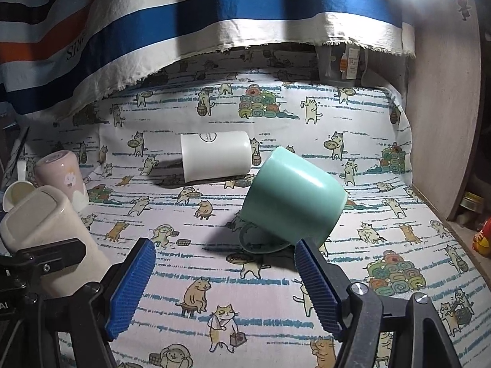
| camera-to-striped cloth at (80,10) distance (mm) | 328 |
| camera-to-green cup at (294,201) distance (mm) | 206 |
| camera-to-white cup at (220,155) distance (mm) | 359 |
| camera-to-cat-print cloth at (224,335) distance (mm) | 156 |
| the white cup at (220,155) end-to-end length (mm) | 108 |
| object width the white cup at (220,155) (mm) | 73 |
